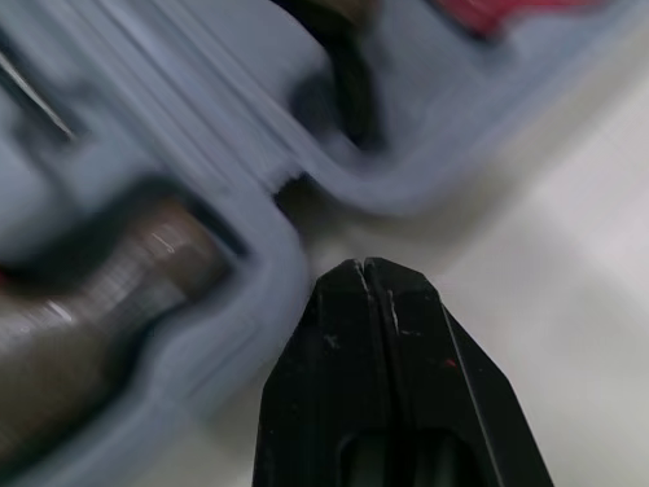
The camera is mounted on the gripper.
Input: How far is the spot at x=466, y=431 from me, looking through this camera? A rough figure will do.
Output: Estimated at 6 centimetres.
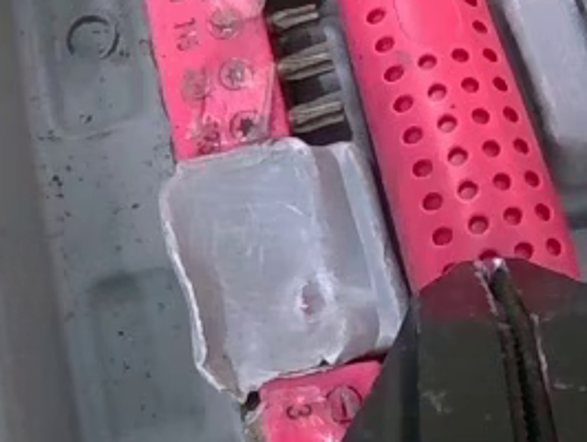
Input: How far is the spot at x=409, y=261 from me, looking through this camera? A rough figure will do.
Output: Estimated at 11 centimetres.
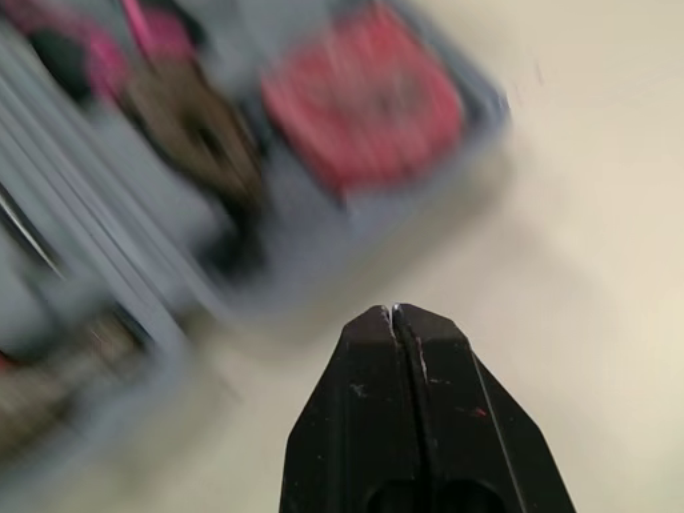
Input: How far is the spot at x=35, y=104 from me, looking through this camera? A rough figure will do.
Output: Estimated at 14 centimetres.
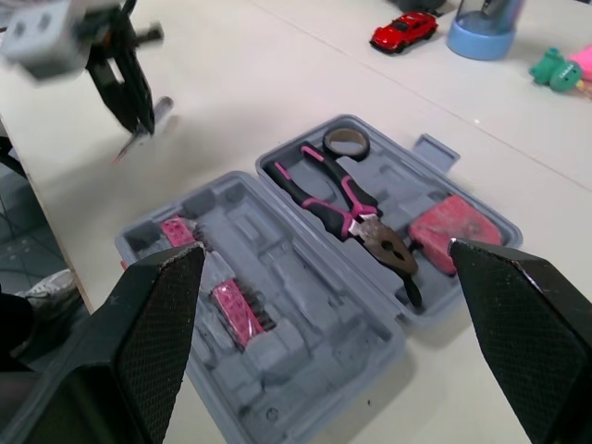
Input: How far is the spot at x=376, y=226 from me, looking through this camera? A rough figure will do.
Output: Estimated at 28 centimetres.
